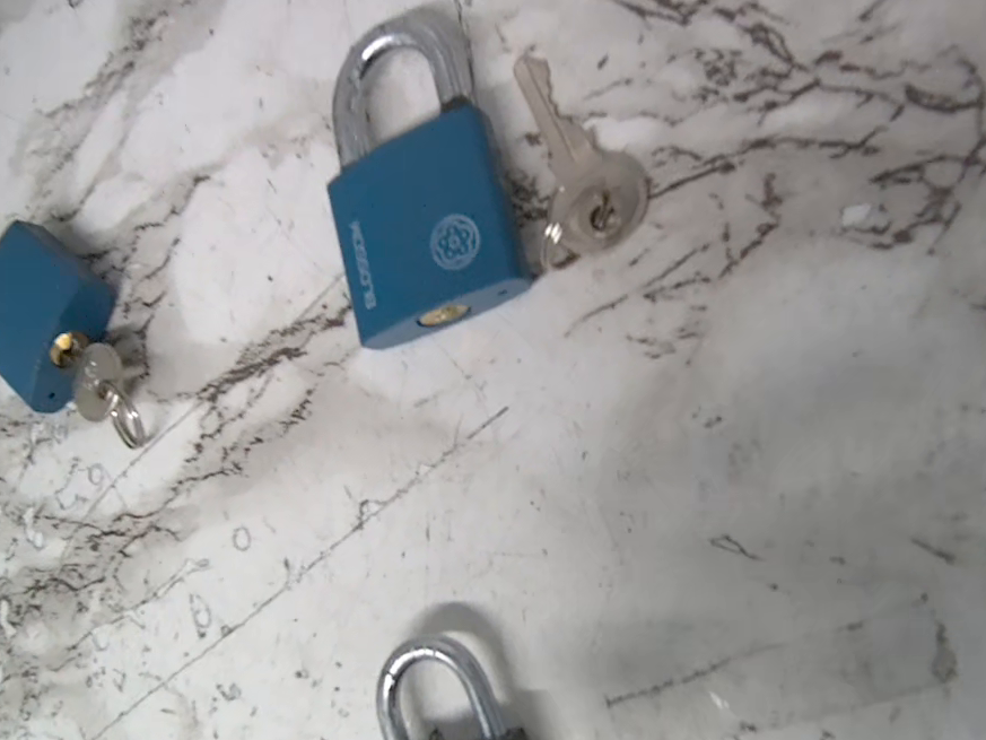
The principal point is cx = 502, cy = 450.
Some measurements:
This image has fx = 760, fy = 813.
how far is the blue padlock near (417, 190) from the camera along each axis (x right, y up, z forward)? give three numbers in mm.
-12, 45, 148
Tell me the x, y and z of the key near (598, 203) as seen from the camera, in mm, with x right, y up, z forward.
22, 42, 145
